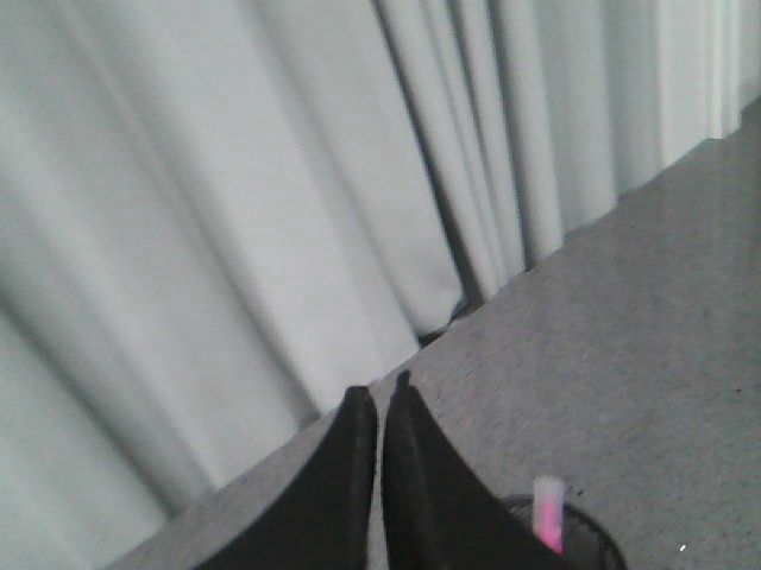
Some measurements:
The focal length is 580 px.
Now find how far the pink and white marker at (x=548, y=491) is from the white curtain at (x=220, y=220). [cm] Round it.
About 30 centimeters

